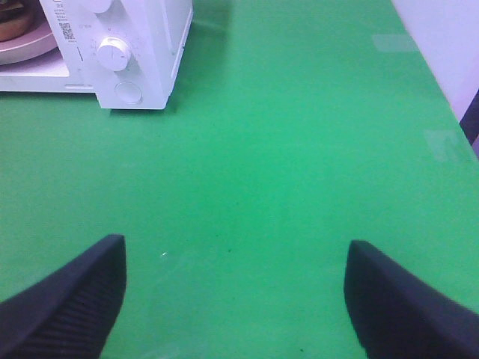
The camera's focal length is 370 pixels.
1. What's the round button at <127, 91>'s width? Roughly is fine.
I'd put it at 3 centimetres.
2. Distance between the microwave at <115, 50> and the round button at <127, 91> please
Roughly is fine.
About 7 centimetres.
